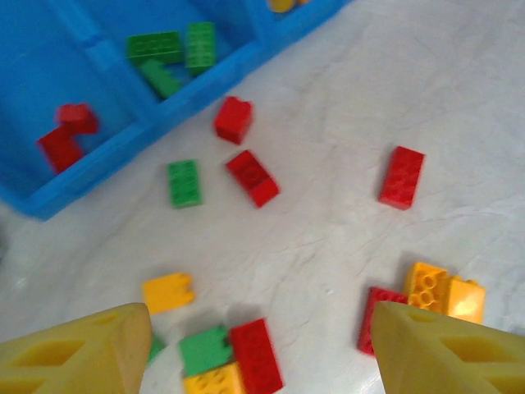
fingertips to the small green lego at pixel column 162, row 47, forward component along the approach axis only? Approximately 35.7 cm.
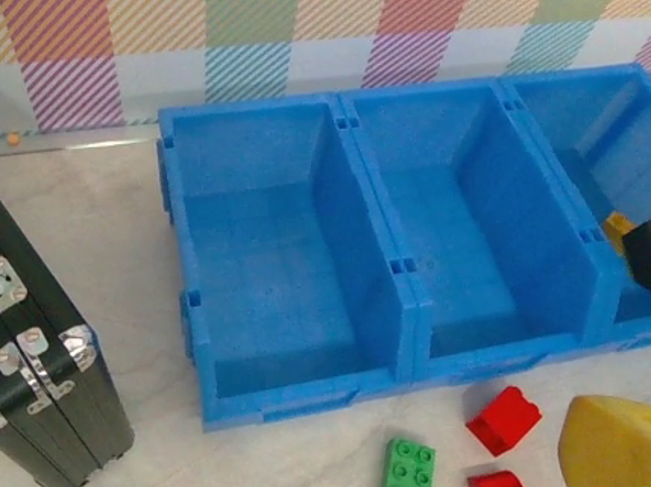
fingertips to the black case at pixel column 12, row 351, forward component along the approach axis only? Approximately 13.8 cm.
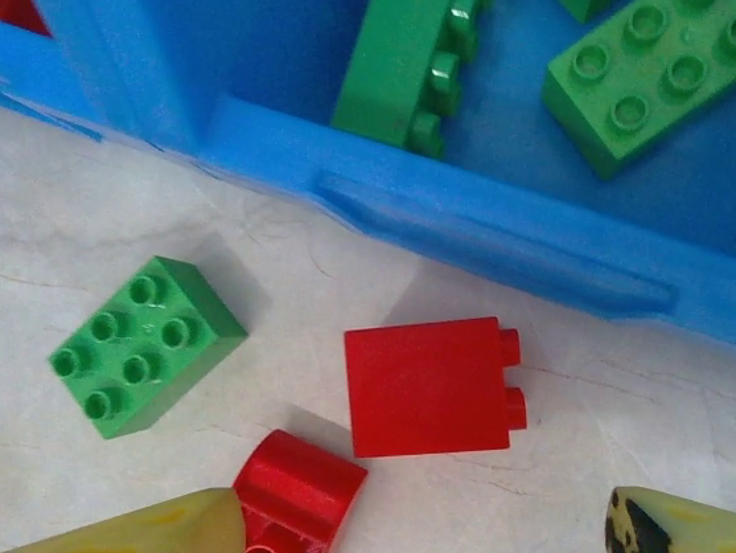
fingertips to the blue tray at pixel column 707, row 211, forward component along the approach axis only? Approximately 7.5 cm.
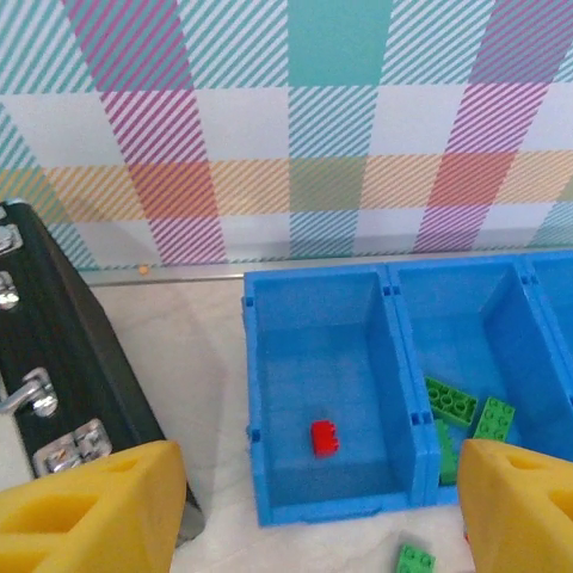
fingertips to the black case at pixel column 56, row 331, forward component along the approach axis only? Approximately 22.0 cm.
